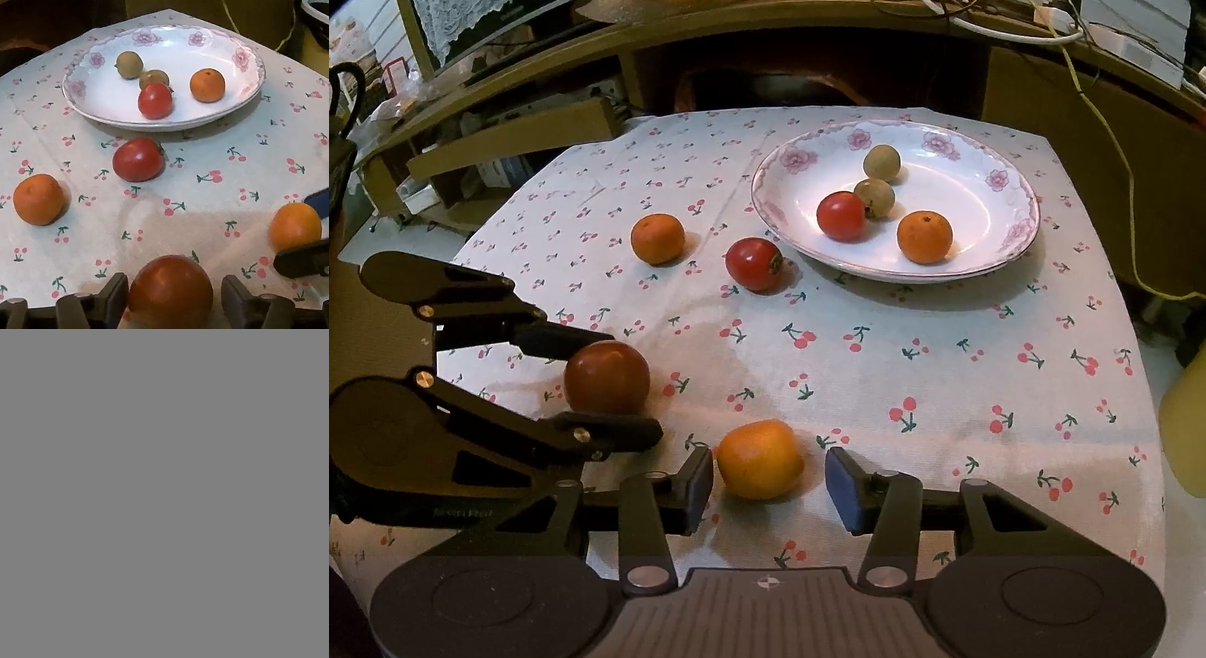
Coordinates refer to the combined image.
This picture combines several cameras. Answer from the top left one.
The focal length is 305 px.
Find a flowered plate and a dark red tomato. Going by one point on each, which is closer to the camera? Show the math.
Flowered plate: pixel (238, 49), depth ≈ 27.3 cm
Dark red tomato: pixel (171, 294), depth ≈ 13.0 cm
Compare the depths: 13.0 < 27.3
Closer: dark red tomato
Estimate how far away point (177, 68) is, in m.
0.290
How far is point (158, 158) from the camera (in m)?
0.206
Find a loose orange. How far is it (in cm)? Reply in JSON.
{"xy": [38, 199], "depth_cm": 18.4}
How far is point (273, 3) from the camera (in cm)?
52.3
